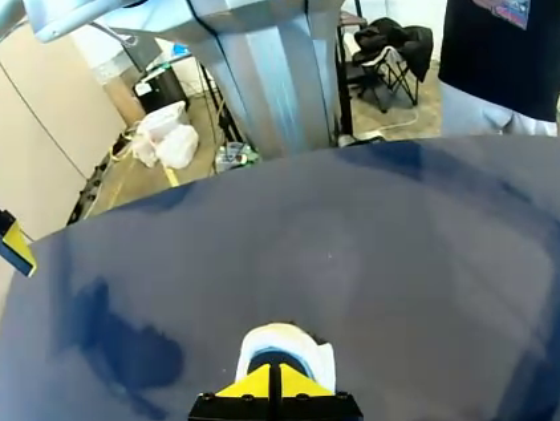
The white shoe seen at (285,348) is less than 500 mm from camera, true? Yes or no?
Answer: Yes
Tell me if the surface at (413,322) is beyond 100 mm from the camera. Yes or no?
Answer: Yes
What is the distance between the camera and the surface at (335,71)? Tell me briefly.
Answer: It's roughly 756 mm from the lens.
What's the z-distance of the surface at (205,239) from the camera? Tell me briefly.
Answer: That's 441 mm.
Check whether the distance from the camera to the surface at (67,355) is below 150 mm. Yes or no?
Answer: No
